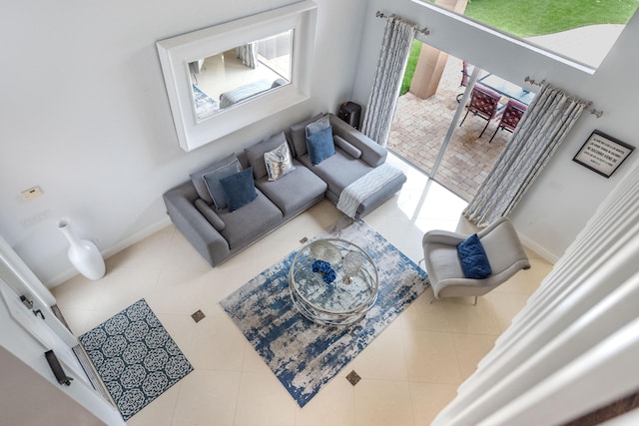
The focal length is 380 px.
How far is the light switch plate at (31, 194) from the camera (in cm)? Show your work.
Edge pixels: (21, 197), (42, 189)
Physical size ≈ 21.4 cm
Apparent size = √((42 − 21)² + (197 − 189)²) = 22 px
Depth = focal length × physical size ÷ apparent size = 380 × 21.4 ÷ 22 = 369.6 cm
